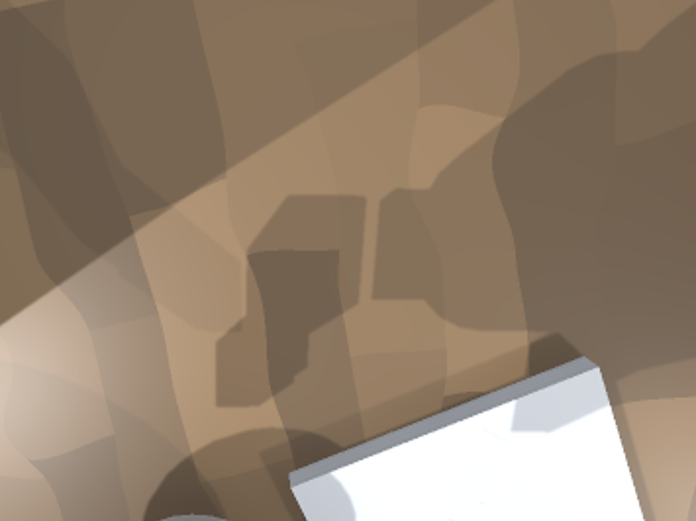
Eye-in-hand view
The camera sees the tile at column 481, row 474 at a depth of 174 millimeters.
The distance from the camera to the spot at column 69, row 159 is 144 millimeters.
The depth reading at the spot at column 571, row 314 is 175 millimeters.
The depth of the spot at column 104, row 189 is 147 millimeters.
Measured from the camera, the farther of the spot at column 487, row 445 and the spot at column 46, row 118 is the spot at column 487, row 445.
